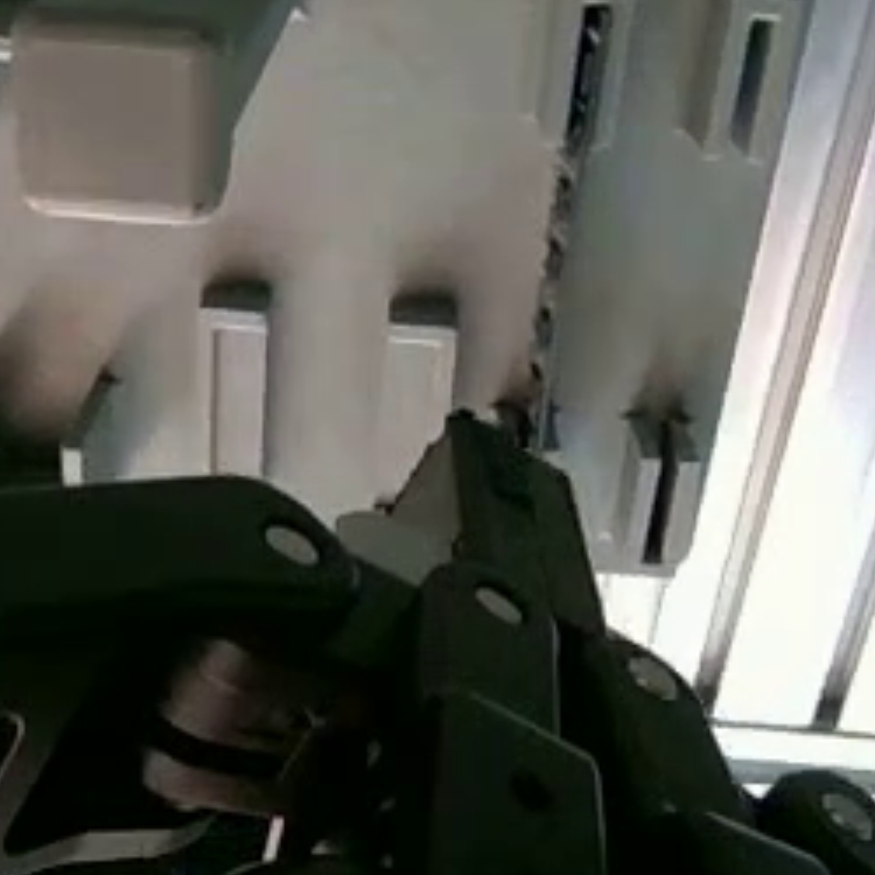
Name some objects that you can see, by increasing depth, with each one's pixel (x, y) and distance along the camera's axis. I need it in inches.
gray plastic block: [232, 323], 13.5 in
gray plastic block: [421, 348], 13.7 in
gray plastic block: [638, 477], 13.9 in

